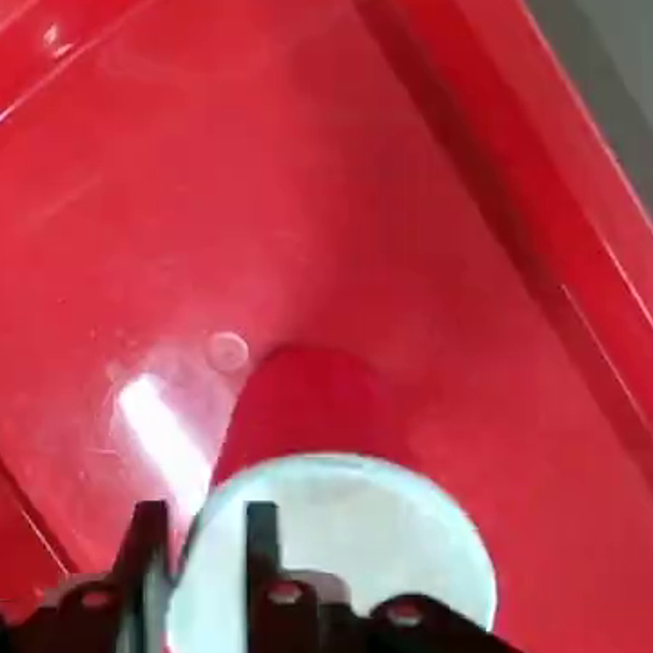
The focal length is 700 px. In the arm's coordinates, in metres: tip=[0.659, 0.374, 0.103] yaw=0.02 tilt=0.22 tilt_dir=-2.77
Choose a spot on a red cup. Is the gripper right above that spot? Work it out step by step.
Red cup: at (311, 483)
Going straight down, the gripper lands at: (210, 532)
Offset right in the picture ≈ 0.022 m
Offset up in the picture ≈ 0.014 m
Picture right, in the arm's axes = (cos(yaw), sin(yaw)) = (cos(0.02), sin(0.02)) = (1.000, 0.020)
Picture up, in the arm's axes = (-sin(yaw), cos(yaw)) = (-0.020, 1.000)
Move = offset right × picture right + offset up × picture up = 0.022 × (1.000, 0.020) + 0.014 × (-0.020, 1.000) = (0.022, 0.014) m
Target = tip + move = (0.659, 0.374) + (0.022, 0.014) = (0.681, 0.388) m
Distance to move = √(0.022² + 0.014²) = 0.026 m
Lined up (within 0.02 m)? 0.026 ≥ 0.02, so no
